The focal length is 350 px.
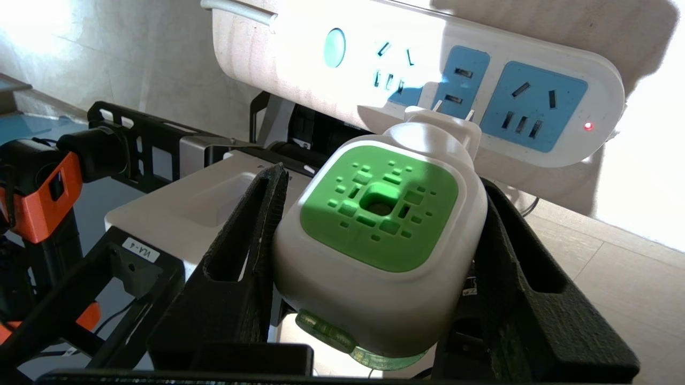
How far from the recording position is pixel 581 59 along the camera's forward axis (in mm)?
161

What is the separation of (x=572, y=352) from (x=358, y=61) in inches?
7.22

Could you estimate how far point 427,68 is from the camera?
0.19m

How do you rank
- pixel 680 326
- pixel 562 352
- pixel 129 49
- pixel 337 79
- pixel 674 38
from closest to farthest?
pixel 562 352
pixel 674 38
pixel 337 79
pixel 680 326
pixel 129 49

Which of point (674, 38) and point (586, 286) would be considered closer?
point (674, 38)

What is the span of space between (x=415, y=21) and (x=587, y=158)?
0.395 feet

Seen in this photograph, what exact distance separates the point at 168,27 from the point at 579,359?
1.54 metres

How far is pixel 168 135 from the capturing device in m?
0.58

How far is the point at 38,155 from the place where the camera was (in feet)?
1.63

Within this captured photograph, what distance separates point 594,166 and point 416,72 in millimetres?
112

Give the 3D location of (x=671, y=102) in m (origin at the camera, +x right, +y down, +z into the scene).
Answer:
(0.157, -0.043, 0.161)

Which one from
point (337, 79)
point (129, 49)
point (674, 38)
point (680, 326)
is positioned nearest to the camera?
point (674, 38)

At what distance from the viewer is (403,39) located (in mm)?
191

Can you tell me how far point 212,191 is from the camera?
1.431 ft

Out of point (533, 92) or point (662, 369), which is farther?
point (662, 369)

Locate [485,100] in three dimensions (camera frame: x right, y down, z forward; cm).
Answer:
(7.8, -5.1, 18.7)

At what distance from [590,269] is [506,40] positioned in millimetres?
1098

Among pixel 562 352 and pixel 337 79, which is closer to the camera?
pixel 562 352

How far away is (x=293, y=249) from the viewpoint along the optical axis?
85mm

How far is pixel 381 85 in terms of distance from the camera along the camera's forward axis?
208 millimetres

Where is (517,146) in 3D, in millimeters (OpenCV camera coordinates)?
(99, -27, 192)

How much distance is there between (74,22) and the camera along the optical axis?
1494mm

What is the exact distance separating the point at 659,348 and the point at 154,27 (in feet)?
6.59
